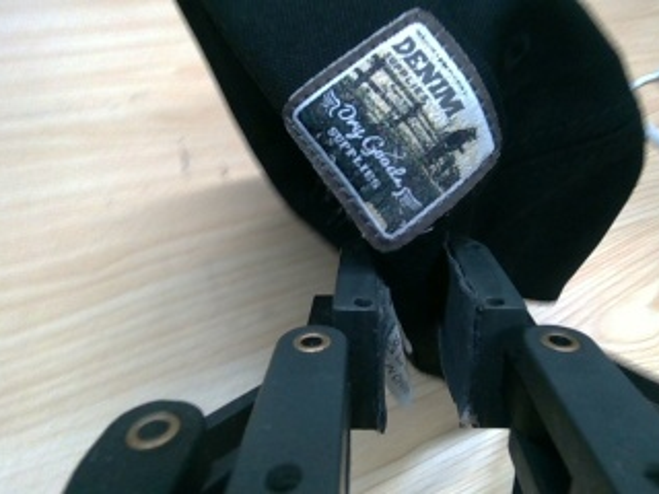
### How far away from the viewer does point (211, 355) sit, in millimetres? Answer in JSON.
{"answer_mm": 199}

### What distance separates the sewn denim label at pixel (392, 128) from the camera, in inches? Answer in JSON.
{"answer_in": 3.2}

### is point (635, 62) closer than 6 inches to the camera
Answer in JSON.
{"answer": false}

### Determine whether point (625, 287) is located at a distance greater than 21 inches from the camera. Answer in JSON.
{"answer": false}

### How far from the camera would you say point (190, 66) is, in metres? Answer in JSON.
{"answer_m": 0.338}

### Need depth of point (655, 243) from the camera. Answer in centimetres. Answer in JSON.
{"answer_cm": 24.5}

